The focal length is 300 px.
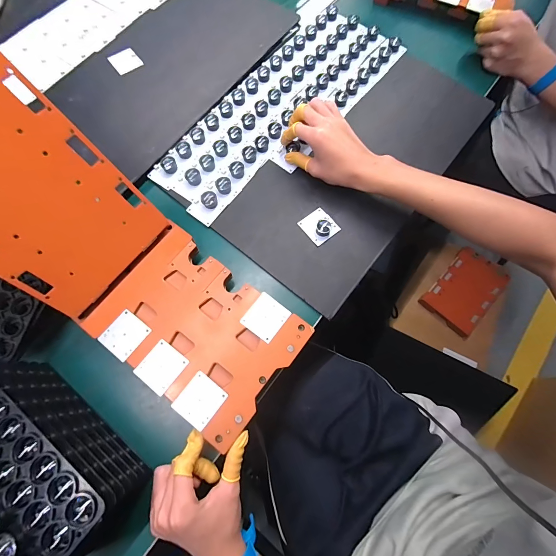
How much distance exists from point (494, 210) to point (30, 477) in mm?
527

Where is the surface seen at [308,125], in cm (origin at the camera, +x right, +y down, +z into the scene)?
(4.2, -21.3, 41.6)

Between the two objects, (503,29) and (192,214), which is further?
(503,29)

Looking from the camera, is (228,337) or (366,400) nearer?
(228,337)

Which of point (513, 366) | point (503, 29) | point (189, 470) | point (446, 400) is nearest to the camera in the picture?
point (189, 470)

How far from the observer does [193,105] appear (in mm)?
497

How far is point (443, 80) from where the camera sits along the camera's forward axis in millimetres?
540

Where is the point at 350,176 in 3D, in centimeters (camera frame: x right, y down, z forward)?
(10.1, -14.0, 41.4)

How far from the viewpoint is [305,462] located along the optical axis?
476 mm

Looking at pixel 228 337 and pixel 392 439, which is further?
pixel 392 439

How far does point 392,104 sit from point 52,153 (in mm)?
514

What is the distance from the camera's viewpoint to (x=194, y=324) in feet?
1.193

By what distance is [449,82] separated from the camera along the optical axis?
0.540 m

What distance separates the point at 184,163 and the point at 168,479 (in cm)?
41.8

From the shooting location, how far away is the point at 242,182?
45.9 cm

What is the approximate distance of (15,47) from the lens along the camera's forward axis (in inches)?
19.81

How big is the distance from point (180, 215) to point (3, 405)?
0.944 feet

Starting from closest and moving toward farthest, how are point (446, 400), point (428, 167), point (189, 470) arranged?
point (189, 470), point (428, 167), point (446, 400)

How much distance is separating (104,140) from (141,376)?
1.187ft

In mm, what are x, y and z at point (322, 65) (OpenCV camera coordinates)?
(79, -379, 534)

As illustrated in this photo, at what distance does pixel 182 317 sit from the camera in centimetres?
36.6

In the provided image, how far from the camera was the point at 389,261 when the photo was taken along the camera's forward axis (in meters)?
1.000

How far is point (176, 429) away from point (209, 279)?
19.2 centimetres
